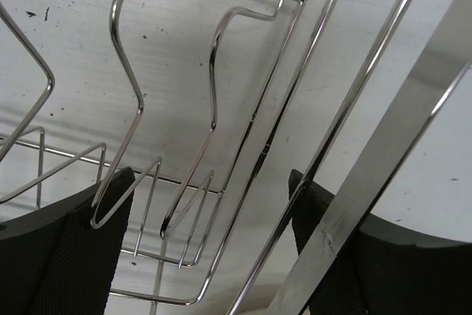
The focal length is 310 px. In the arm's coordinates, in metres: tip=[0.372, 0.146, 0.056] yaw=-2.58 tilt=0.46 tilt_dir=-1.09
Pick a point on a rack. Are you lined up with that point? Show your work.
Rack: pixel (203, 190)
Where the gripper would land: (210, 138)
Error right in the image ≈ -0.006 m
Error up in the image ≈ -0.039 m
Image right, in the arm's axes = (cos(yaw), sin(yaw)) = (cos(-2.58), sin(-2.58)) = (-0.846, -0.533)
Image up, in the arm's axes = (-sin(yaw), cos(yaw)) = (0.533, -0.846)
Move = error right × image right + error up × image up = -0.006 × (-0.846, -0.533) + (-0.039) × (0.533, -0.846) = (-0.016, 0.036) m
Goal = tip + move = (0.372, 0.146) + (-0.016, 0.036) = (0.356, 0.182) m
Distance to move = √((-0.016)² + 0.036²) = 0.039 m
Lined up (within 0.02 m)? 0.039 ≥ 0.02, so no
